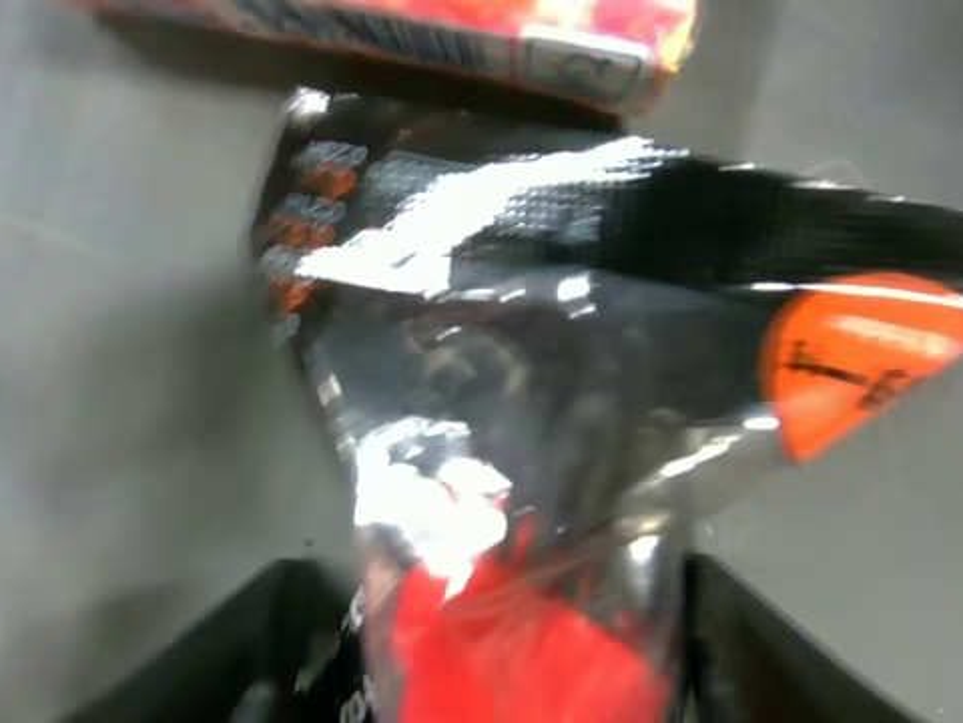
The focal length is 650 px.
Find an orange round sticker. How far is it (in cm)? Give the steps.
Pixel: (875, 330)
Endpoints: (771, 399), (940, 283)
Span in pixels = sqrt((940 - 771)^2 + (399 - 283)^2) = 205 px
True span ≈ 2.7 cm
Depth = focal length * true span / span in pixels = 650 * 2.7 / 205 = 8.6 cm
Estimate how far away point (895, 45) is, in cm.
8.2
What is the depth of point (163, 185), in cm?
8.7
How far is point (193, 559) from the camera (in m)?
0.097
